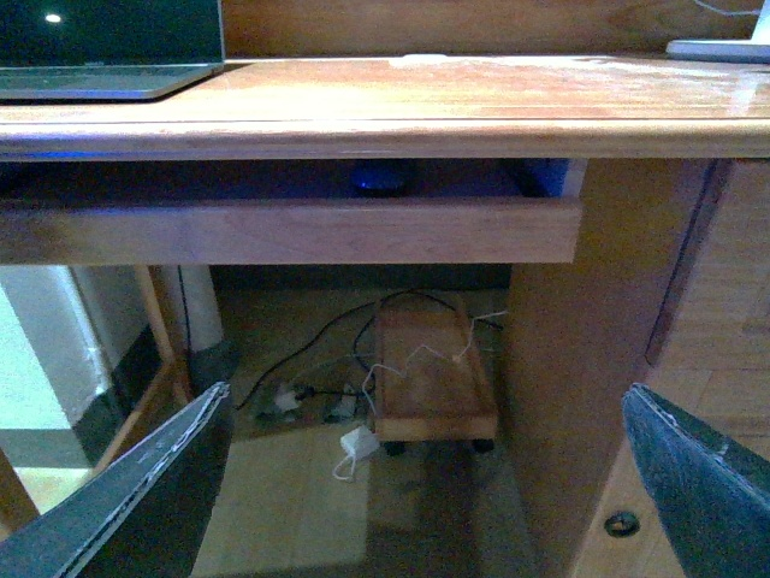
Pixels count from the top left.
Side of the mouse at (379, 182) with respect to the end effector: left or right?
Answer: Easy: left.
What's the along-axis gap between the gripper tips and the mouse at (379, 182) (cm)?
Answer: Around 28.8 centimetres to go.
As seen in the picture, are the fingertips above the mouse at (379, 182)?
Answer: No.
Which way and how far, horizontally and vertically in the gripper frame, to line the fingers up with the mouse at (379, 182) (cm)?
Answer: Shift 1.3 centimetres to the left and 4.1 centimetres down.
